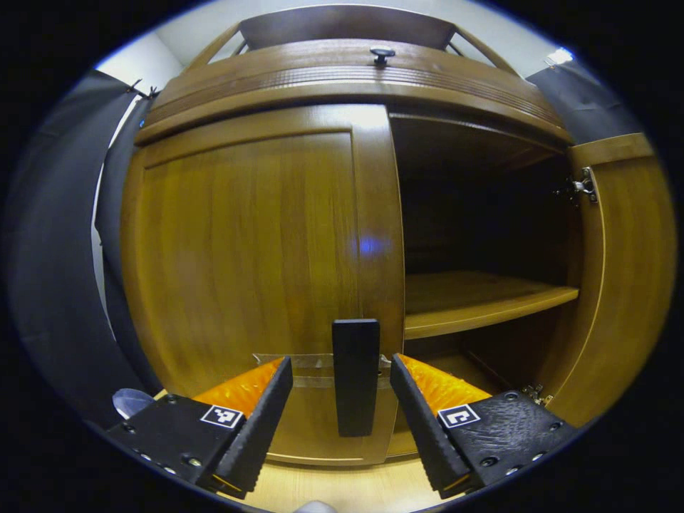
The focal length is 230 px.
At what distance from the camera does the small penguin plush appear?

I don't see the small penguin plush anywhere in the frame.

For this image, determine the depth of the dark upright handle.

138 mm

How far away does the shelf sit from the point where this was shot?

210 mm

